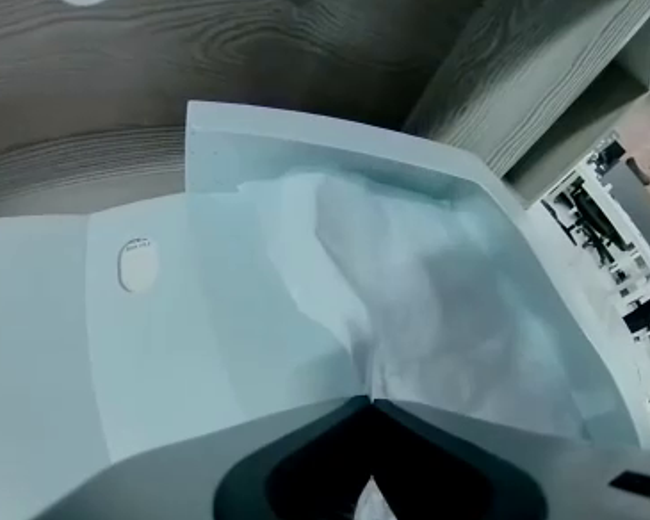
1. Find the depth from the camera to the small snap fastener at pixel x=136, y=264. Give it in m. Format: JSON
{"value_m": 0.120}
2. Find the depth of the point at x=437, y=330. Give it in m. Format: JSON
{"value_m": 0.136}
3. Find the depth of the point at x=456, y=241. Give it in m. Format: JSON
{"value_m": 0.166}
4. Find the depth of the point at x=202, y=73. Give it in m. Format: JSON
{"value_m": 0.170}
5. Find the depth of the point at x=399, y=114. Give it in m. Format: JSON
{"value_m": 0.280}
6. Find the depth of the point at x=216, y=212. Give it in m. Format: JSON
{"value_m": 0.155}
